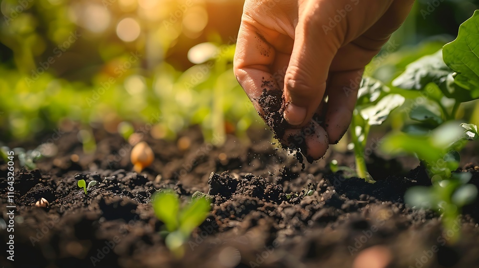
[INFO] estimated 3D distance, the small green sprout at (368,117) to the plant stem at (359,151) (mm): 22
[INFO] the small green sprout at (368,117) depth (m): 0.27
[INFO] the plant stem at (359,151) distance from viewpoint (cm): 27
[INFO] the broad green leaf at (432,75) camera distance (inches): 10
